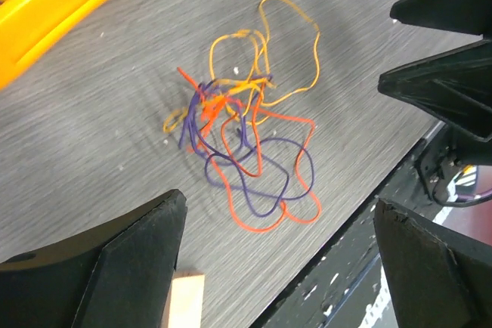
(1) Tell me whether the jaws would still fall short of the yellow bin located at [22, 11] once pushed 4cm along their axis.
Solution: Yes.
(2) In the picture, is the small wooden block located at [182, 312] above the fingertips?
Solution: No.
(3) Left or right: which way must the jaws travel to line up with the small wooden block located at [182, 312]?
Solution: Left.
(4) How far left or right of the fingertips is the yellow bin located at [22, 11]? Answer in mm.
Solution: Left by 119mm.
